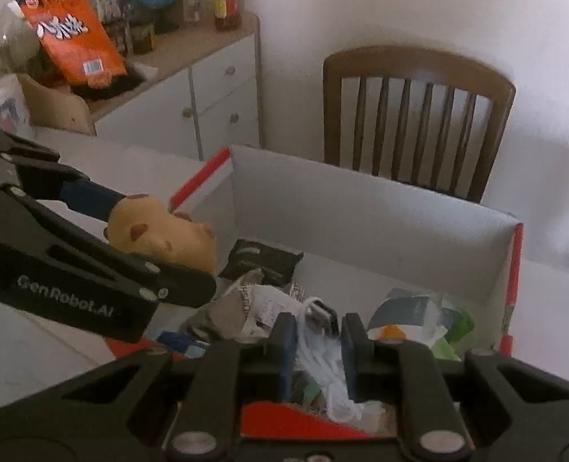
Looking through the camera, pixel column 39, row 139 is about 66.8 centimetres away.
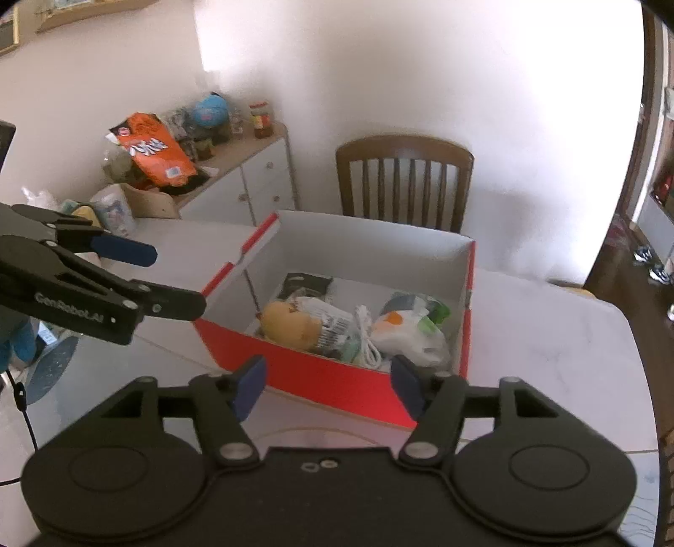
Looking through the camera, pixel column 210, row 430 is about 6.2 centimetres away.
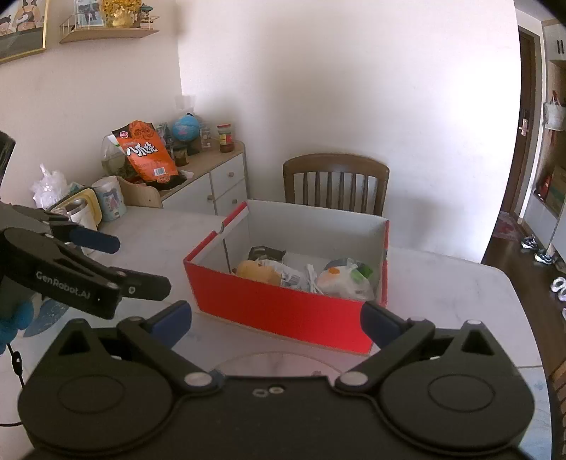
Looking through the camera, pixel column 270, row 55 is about 93.8 centimetres away.
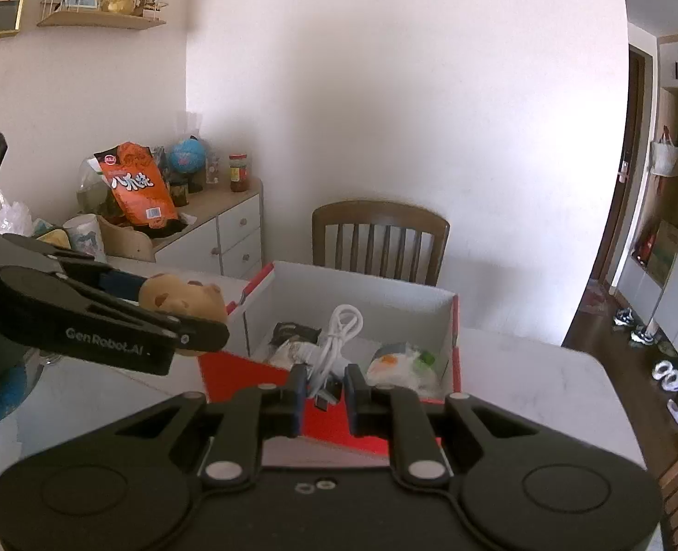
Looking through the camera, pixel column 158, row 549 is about 3.2 centimetres away.
